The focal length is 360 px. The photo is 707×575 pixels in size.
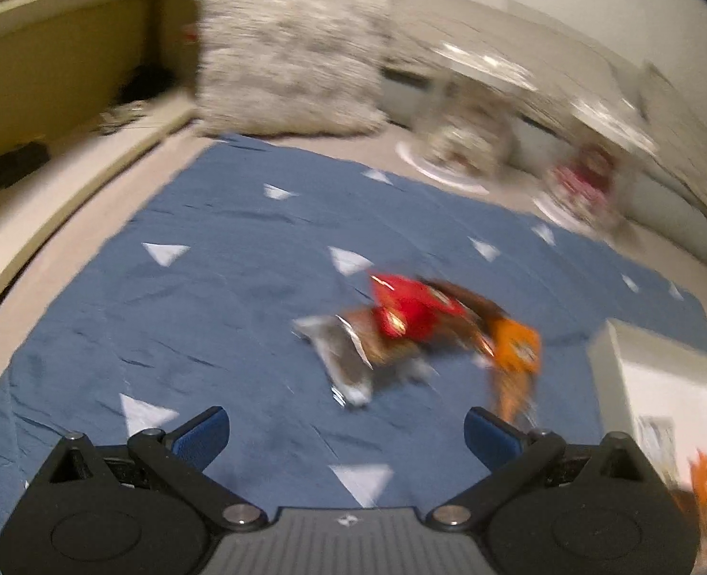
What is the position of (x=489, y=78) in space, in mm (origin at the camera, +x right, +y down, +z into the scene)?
(210, -332, 460)

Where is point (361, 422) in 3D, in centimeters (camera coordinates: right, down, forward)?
(0.6, 9.6, 24.1)

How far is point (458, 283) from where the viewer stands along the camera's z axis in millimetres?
371

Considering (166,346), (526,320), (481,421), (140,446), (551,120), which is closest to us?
(140,446)

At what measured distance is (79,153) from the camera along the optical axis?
391 millimetres

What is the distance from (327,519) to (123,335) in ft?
0.811

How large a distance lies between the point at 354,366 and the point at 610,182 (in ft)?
1.974

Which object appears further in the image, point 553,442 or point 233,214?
point 233,214

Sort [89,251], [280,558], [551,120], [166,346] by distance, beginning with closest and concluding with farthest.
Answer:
[280,558], [166,346], [89,251], [551,120]

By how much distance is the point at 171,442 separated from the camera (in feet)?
0.289

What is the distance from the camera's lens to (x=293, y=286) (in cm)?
31.2

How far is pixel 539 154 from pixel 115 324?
2.690 ft

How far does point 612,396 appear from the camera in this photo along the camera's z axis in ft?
0.876

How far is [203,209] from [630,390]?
1.696 ft

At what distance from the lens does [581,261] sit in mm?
450

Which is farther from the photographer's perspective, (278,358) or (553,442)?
(278,358)

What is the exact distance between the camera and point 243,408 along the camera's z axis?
0.225 m

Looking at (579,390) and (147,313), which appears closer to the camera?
(147,313)

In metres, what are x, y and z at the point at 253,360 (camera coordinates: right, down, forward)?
(-0.074, 0.053, 0.253)

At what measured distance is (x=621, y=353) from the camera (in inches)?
12.80

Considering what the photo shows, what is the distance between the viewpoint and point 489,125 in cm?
53.8

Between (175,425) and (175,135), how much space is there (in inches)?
18.90

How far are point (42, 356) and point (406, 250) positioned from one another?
1.205 ft
